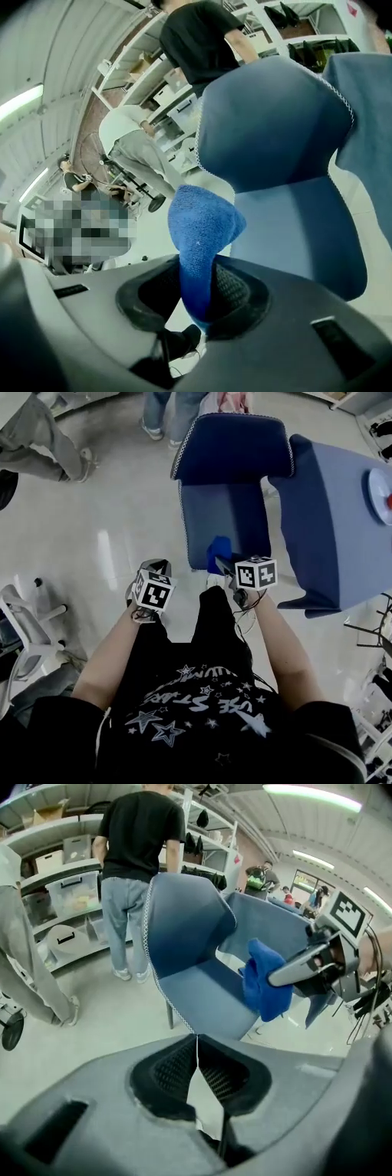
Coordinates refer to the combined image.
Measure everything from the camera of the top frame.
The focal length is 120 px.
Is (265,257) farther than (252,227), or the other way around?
(252,227)

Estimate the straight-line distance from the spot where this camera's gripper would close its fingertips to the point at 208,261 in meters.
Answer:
0.028

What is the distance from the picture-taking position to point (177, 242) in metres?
0.095

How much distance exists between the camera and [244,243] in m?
0.304

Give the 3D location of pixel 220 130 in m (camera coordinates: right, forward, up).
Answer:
(0.069, 0.290, 0.180)

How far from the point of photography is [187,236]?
91 mm

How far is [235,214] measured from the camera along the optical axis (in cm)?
10.7

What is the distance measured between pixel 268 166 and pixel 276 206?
120 millimetres

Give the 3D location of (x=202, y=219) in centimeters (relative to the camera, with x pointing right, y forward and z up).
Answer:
(0.6, 9.7, -2.0)

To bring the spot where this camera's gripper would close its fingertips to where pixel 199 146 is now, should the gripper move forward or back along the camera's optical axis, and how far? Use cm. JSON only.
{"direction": "forward", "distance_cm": 21.7}

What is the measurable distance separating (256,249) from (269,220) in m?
0.091

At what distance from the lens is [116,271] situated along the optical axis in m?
0.058

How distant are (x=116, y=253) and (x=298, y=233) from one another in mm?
399

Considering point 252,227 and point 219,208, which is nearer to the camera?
point 219,208

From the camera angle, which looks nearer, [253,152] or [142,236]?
[253,152]

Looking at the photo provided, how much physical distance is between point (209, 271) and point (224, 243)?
0.027m

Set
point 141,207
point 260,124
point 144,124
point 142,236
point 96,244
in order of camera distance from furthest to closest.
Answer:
1. point 141,207
2. point 142,236
3. point 144,124
4. point 260,124
5. point 96,244

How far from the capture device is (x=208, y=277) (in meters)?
0.084

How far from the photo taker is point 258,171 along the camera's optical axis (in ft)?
1.063

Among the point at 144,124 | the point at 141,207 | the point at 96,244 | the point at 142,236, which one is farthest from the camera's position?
the point at 141,207

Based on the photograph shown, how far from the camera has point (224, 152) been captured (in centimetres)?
32.1

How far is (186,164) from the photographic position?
1.527 m

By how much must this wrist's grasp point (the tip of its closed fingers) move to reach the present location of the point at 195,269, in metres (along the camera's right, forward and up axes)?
(0.008, -0.024, -0.003)

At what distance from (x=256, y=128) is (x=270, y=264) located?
1.126 ft

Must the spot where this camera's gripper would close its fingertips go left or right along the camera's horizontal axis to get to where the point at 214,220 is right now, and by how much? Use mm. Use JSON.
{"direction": "right", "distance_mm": 24}

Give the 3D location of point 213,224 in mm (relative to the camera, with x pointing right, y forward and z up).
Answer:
(15, 96, -24)

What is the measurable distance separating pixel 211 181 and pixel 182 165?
0.487m
